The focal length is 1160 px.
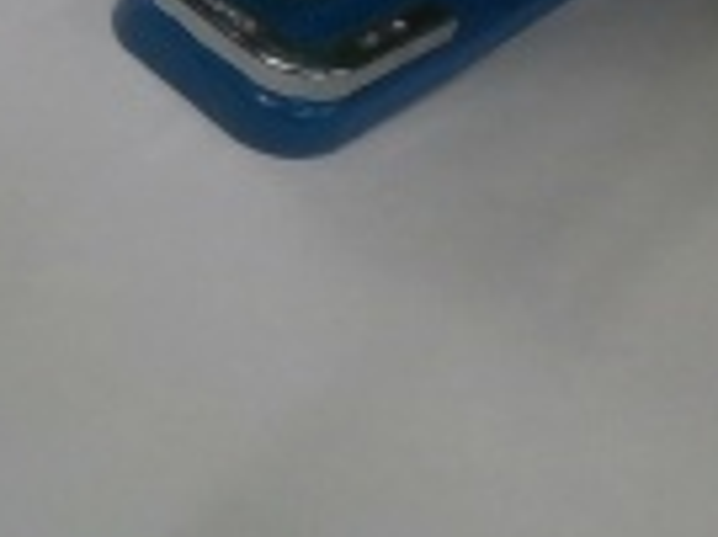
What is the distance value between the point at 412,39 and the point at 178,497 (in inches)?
4.26

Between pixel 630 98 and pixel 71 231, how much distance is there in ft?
0.432

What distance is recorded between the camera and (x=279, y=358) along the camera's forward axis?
7.42 inches

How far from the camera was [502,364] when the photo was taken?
201 mm

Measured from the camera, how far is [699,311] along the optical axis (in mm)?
223

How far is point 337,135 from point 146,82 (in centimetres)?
3.9

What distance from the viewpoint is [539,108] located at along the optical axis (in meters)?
0.253

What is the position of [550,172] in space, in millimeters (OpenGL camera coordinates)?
(37, 19, -239)

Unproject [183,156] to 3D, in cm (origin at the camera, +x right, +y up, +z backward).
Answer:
(-3.3, 2.1, -21.5)

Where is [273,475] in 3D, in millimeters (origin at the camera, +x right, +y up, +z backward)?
(-13, -31, -173)

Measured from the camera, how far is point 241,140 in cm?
22.1

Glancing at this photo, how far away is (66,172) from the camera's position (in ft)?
0.670

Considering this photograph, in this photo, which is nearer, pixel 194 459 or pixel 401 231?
pixel 194 459

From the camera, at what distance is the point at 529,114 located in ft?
0.824

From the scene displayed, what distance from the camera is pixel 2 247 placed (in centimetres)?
18.9

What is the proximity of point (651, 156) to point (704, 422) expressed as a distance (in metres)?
0.069

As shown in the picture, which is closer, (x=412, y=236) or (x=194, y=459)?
(x=194, y=459)

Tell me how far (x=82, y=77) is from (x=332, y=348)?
77mm

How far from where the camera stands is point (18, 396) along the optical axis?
6.70 inches

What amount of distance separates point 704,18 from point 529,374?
5.29 inches
